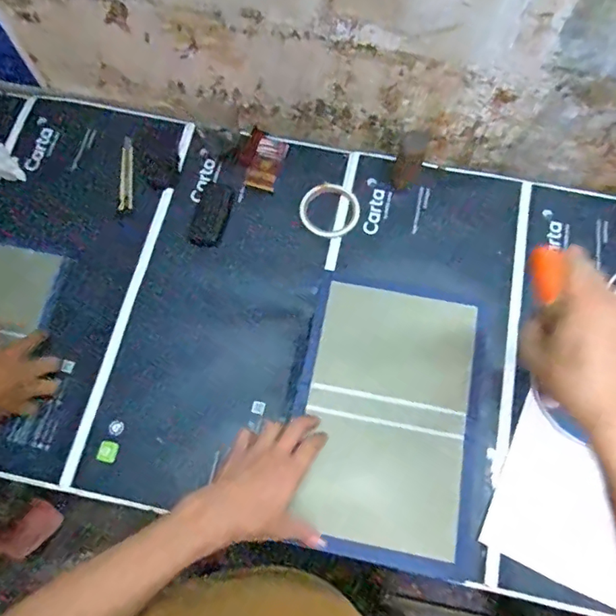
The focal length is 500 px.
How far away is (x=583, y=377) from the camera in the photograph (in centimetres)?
35.1

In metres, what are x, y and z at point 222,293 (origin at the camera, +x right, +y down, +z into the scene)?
(-0.138, -0.023, 0.805)

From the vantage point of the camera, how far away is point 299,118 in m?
0.845

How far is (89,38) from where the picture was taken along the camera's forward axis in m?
0.798

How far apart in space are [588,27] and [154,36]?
600 millimetres

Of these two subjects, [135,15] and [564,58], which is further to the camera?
[135,15]

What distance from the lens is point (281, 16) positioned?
2.218 ft

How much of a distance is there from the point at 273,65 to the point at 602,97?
18.22 inches

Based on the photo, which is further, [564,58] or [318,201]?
[318,201]

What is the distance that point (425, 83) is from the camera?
2.368 feet

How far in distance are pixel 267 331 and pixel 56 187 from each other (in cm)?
45.1

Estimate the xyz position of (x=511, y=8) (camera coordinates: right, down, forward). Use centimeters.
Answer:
(24.1, -35.5, 59.1)

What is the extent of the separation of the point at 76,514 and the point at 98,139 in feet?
2.050

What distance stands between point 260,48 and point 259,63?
31 mm

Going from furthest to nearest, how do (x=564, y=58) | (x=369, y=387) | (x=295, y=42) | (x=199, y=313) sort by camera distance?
(x=199, y=313) > (x=295, y=42) > (x=564, y=58) > (x=369, y=387)

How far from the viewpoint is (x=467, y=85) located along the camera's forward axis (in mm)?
705

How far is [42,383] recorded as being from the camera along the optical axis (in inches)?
28.26

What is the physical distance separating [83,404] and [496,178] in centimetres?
76.3

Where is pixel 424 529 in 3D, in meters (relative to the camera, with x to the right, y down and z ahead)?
(0.127, 0.241, 0.542)

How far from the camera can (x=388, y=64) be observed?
0.708 meters

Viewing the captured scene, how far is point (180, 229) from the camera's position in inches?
32.66

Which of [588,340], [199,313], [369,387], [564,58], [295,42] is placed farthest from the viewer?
[199,313]

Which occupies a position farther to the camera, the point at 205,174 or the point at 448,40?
the point at 205,174
